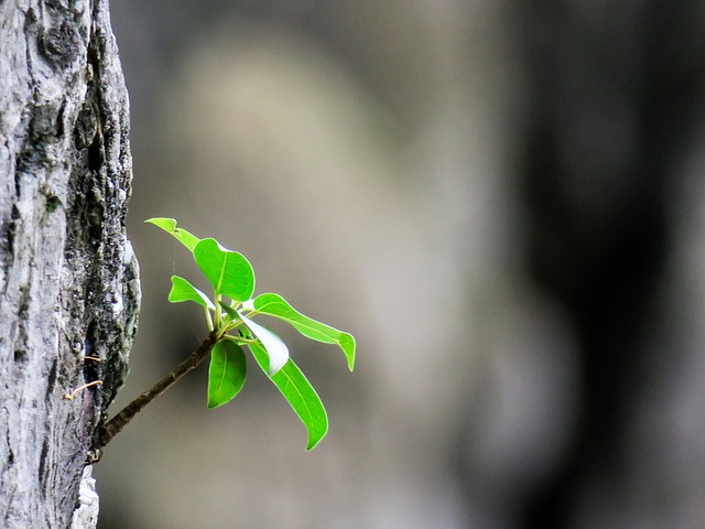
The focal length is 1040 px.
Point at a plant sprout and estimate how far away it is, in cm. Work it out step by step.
Location: (237, 336)
Edge pixels: (147, 222), (327, 418)
Size in pixels = √((327 - 147)² + (418 - 222)²) = 266 px
True size ≈ 14.8 cm
Depth = focal length · true size / size in pixels = 1040 · 14.8 / 266 = 57.9 cm
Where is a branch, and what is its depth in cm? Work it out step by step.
Location: (154, 391)
Edge pixels: (95, 446), (217, 337)
Size in pixels = √((217 - 95)² + (446 - 337)²) = 164 px
True size ≈ 8.8 cm
Depth = focal length · true size / size in pixels = 1040 · 8.8 / 164 = 55.8 cm
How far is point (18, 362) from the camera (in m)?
0.470
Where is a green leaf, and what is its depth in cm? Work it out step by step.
Location: (297, 395)
Edge pixels: (256, 343), (325, 434)
Size in pixels = √((325 - 256)² + (434 - 343)²) = 114 px
True size ≈ 6.4 cm
Depth = focal length · true size / size in pixels = 1040 · 6.4 / 114 = 58.4 cm
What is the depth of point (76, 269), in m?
0.519
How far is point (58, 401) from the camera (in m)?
0.506
